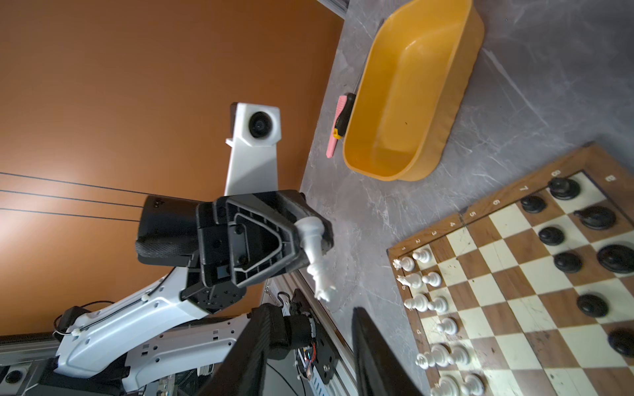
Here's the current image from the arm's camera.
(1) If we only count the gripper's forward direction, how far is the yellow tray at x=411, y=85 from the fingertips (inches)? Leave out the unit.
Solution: 13.7
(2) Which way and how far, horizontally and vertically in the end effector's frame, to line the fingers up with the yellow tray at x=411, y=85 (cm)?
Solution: right by 17.8, then up by 6.8
